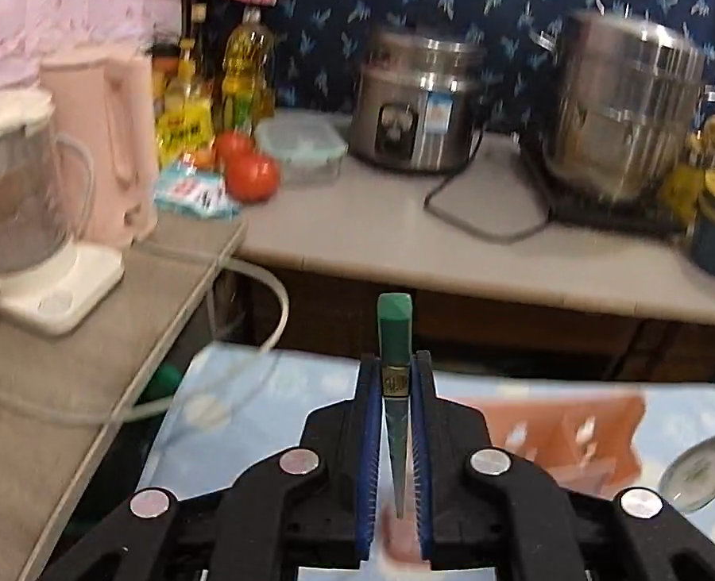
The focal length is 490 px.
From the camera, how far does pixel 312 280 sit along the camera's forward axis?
0.803 m

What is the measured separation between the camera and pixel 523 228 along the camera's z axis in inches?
30.36

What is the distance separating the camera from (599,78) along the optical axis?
2.168ft

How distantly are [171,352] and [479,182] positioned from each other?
0.654 metres

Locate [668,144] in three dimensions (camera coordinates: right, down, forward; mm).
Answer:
(537, -243, 691)

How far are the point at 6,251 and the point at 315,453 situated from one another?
48.7cm

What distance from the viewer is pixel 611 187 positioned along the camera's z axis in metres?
0.750

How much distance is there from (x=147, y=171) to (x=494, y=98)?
0.867 m

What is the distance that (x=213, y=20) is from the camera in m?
0.999

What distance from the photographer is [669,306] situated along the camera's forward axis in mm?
618

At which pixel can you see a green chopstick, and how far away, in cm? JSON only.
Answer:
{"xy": [396, 336], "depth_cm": 11.9}

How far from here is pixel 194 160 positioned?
2.520 feet

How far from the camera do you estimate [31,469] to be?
0.314m

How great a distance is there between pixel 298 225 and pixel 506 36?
675 millimetres

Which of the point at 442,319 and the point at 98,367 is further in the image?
the point at 442,319

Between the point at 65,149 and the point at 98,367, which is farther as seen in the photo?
the point at 65,149

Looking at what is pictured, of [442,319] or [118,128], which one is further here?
[442,319]

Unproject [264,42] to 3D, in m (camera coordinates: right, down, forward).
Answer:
(-0.186, -0.472, 0.841)
